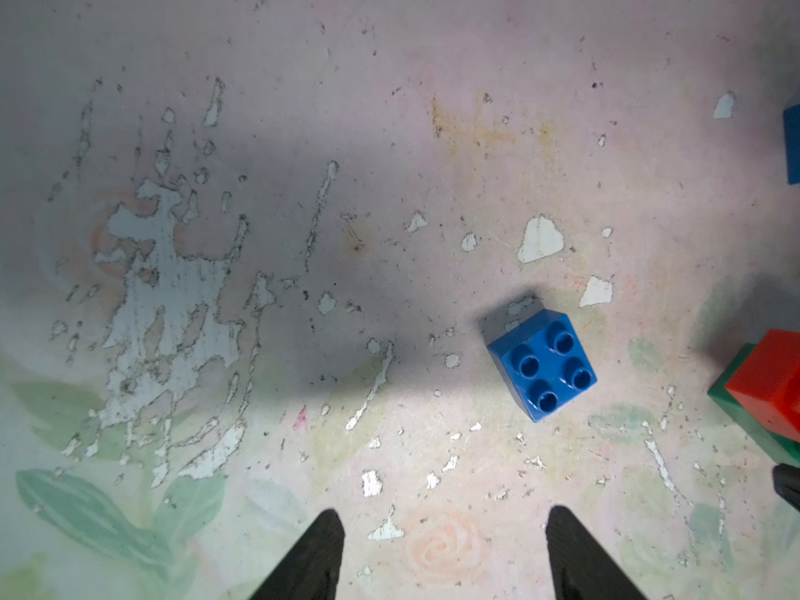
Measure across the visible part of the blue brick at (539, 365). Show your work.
True span ≈ 3.1 cm
Edge pixels: (509, 385), (579, 340)
Apparent span = √((579 - 509)² + (385 - 340)²) = 83 px
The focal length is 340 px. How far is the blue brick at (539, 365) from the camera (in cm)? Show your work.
Depth = focal length · true span / apparent span = 340 · 3.1 / 83 = 12.7 cm
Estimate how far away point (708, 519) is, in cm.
18.0
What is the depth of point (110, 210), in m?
0.121
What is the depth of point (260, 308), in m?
0.133
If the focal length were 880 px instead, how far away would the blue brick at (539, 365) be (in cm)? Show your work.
Depth = focal length · true span / apparent span = 880 · 3.1 / 83 = 32.9 cm
